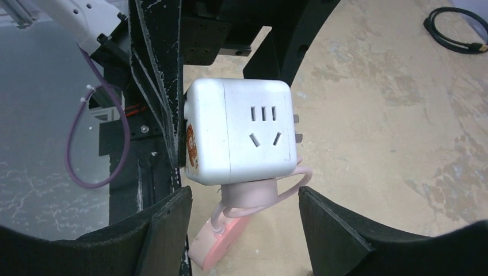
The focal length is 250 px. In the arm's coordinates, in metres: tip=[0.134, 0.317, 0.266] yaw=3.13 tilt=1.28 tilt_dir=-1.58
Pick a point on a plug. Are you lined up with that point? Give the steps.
Plug: pixel (241, 146)
Spot straight below the gripper: (245, 185)
Offset right in the image ≈ -0.002 m
Offset up in the image ≈ 0.014 m
Image right, in the arm's axes = (cos(yaw), sin(yaw)) = (cos(3.13), sin(3.13)) = (-1.000, 0.012)
Image up, in the arm's axes = (-sin(yaw), cos(yaw)) = (-0.012, -1.000)
Move = offset right × image right + offset up × image up = -0.002 × (-1.000, 0.012) + 0.014 × (-0.012, -1.000) = (0.002, -0.014) m
New position = tip + move = (0.134, 0.317) + (0.002, -0.014) = (0.136, 0.303) m
Distance to move = √(0.002² + (-0.014)²) = 0.014 m
Lined up (within 0.02 m)? 0.014 < 0.02, so yes
